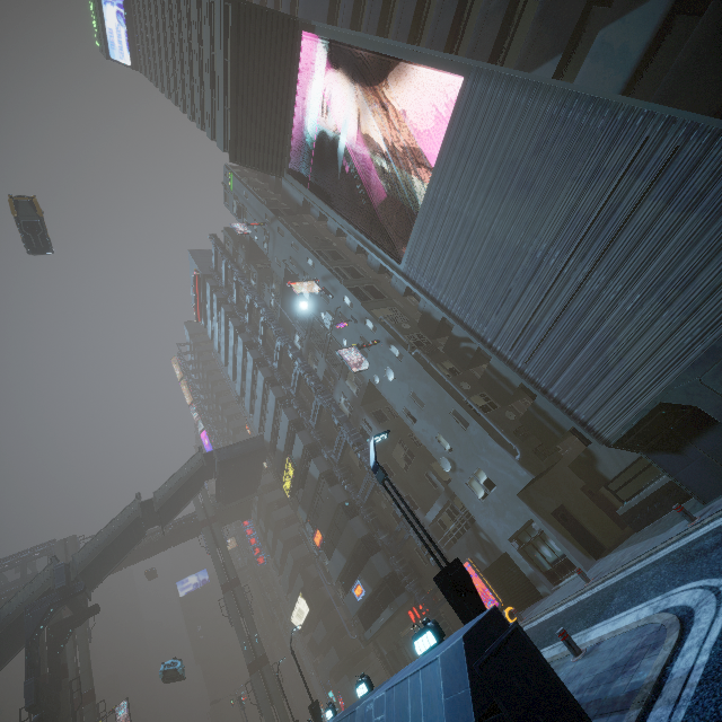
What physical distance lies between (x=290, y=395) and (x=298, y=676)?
6906 cm

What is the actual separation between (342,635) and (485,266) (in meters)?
47.4

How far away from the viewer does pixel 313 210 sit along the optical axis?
1222 inches

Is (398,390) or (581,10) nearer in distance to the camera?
(581,10)

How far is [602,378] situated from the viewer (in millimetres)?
12406

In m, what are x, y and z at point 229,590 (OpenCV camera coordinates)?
(-16.27, 28.42, 44.69)

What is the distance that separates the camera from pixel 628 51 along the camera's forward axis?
1240 centimetres

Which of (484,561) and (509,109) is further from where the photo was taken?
(484,561)

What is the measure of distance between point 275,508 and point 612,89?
56.8 m

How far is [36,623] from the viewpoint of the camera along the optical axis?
2617 centimetres

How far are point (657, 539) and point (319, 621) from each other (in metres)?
49.3

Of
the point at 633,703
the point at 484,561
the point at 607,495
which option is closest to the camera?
the point at 633,703

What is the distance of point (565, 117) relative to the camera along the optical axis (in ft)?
38.4

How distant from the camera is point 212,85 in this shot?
2817 cm

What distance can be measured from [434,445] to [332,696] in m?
45.4

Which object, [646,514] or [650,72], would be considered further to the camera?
[646,514]

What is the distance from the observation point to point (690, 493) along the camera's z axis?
11.7 m

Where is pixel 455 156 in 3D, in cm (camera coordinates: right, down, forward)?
(399, -868, 1530)

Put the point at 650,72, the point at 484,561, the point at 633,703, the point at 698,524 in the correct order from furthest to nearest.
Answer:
the point at 484,561 → the point at 650,72 → the point at 698,524 → the point at 633,703

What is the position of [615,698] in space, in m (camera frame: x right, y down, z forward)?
(4.16, 5.53, 5.91)

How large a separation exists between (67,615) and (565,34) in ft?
204

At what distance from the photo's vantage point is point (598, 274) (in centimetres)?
1188

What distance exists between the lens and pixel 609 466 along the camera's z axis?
51.4 feet
